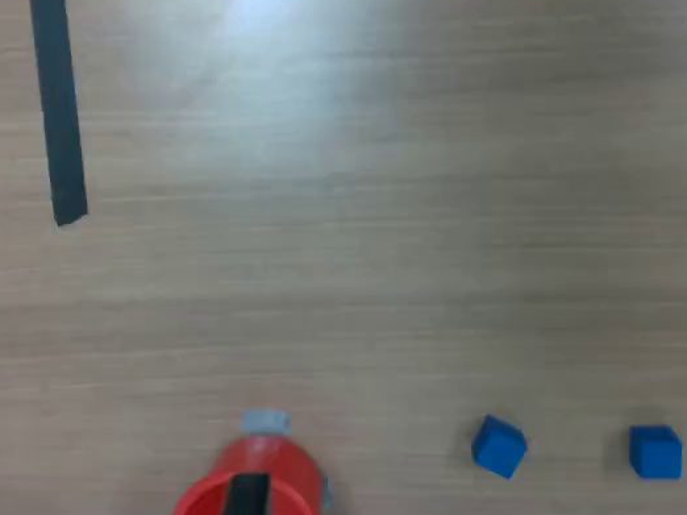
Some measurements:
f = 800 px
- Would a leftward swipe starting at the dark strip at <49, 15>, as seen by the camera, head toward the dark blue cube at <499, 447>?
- No
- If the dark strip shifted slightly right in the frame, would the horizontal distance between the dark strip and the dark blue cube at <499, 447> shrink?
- Yes
